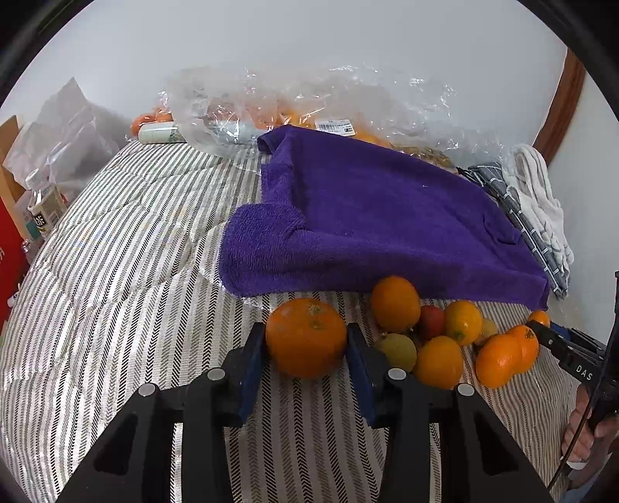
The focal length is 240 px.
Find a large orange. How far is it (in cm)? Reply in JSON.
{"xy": [306, 332], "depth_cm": 9.9}
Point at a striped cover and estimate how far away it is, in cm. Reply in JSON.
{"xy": [123, 301], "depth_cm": 11.7}
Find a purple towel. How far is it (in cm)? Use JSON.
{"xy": [349, 213], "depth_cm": 20.9}
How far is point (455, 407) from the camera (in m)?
0.06
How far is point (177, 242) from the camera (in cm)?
15.6
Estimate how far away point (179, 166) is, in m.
0.22
